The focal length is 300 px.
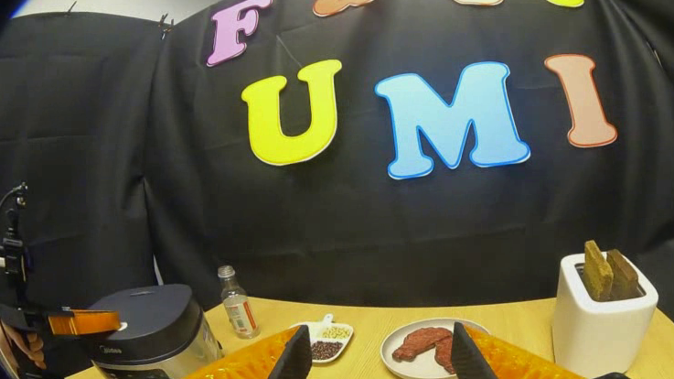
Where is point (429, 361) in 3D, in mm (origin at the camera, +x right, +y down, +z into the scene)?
(148, 335, 402)

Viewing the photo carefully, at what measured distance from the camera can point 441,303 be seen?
26.37 inches

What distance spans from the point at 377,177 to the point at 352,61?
37.1 centimetres

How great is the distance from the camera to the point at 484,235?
632mm

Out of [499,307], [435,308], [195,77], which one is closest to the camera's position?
[499,307]

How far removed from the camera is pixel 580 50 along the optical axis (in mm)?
521

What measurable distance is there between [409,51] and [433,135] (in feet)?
0.90

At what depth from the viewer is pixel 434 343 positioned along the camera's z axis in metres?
0.44

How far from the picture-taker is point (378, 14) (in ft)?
2.34

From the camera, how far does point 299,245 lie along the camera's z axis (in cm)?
79.6

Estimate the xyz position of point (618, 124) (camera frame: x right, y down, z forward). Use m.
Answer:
(0.743, -0.224, 0.492)

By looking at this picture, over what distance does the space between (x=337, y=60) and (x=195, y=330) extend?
78.4cm

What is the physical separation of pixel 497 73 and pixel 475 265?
22.26 inches

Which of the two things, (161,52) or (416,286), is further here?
(161,52)

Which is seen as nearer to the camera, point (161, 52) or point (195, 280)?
point (195, 280)

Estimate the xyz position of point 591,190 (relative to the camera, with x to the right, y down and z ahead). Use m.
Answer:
(0.636, -0.009, 0.532)

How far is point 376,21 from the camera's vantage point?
0.71 m

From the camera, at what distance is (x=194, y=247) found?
0.89 metres

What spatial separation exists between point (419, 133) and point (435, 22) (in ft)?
1.26

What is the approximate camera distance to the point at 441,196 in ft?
2.19

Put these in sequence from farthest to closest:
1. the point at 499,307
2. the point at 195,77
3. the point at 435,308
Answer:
the point at 195,77 → the point at 435,308 → the point at 499,307

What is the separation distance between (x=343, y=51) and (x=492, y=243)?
707mm

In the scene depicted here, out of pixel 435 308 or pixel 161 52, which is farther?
pixel 161 52
